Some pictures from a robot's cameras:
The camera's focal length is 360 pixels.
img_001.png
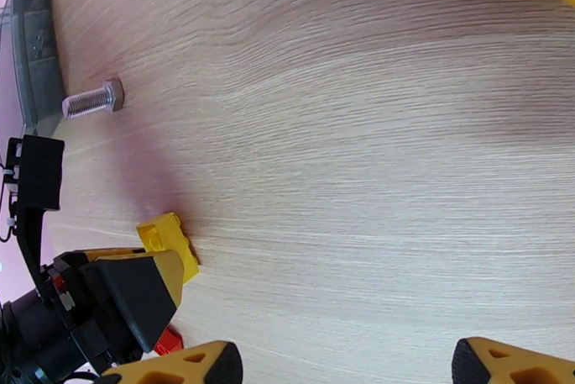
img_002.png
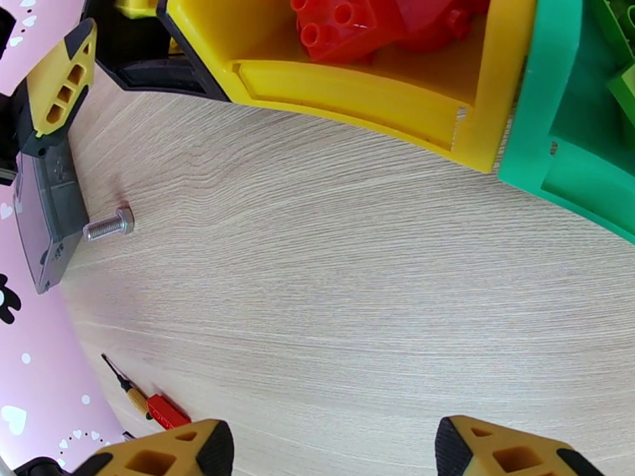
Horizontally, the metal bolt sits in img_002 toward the left.
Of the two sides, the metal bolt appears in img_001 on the left.
